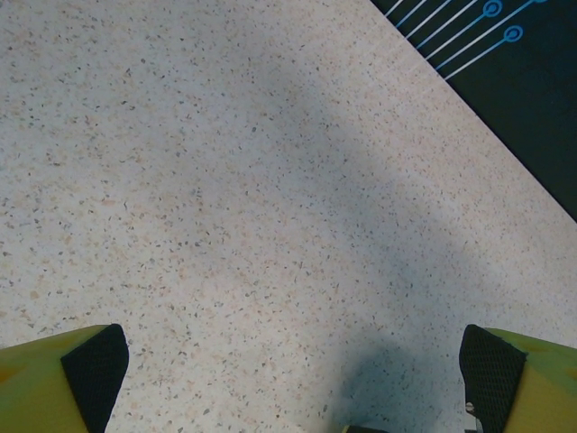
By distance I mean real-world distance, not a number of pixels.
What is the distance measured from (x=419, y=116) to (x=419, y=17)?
0.116m

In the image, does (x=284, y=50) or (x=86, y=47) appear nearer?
(x=86, y=47)

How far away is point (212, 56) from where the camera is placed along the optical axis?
29.7cm

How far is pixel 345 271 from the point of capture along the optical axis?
1.023ft

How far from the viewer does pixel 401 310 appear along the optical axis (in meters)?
0.332

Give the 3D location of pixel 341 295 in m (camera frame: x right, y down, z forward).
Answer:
(0.046, 0.069, 0.304)

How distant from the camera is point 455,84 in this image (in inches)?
17.63

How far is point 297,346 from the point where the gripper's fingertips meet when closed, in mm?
195

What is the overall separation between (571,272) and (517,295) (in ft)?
0.452

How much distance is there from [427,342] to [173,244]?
0.256 metres

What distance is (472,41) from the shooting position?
399 millimetres

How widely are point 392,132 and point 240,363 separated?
0.277 meters

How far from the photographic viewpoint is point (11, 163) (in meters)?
0.215

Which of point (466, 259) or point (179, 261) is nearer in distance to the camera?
point (179, 261)

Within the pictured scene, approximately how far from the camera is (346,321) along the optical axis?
301 mm

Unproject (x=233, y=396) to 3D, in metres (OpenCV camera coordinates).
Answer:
(-0.039, 0.127, 0.245)

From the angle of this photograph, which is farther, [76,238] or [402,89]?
[402,89]

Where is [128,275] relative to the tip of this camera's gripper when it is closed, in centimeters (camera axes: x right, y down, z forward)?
(-10.7, 0.5, 13.8)

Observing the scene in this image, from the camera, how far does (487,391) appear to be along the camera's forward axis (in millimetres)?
83

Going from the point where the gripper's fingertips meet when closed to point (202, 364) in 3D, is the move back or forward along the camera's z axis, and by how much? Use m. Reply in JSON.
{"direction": "forward", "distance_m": 0.147}

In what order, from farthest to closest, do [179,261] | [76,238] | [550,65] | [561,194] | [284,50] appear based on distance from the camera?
[561,194]
[550,65]
[284,50]
[179,261]
[76,238]

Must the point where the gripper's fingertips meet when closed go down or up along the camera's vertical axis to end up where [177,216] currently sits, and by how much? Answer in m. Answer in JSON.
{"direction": "up", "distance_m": 0.034}

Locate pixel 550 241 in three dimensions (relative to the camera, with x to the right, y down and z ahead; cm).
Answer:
(36.2, 3.5, 48.0)

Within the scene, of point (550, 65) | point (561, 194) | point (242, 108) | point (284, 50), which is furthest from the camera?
point (561, 194)

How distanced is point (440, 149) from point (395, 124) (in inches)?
2.79

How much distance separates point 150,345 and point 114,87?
184 mm

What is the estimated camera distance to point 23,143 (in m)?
0.220
